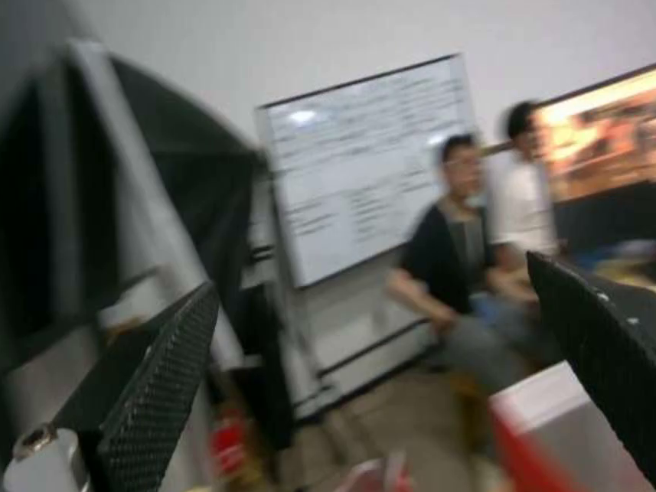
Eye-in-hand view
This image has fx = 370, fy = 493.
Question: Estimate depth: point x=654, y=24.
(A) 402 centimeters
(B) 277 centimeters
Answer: B

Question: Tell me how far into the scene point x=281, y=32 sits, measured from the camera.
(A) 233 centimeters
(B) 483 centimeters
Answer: A

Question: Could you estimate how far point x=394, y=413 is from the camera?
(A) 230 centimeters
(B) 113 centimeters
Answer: A

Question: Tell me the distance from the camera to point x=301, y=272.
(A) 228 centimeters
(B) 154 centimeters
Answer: A

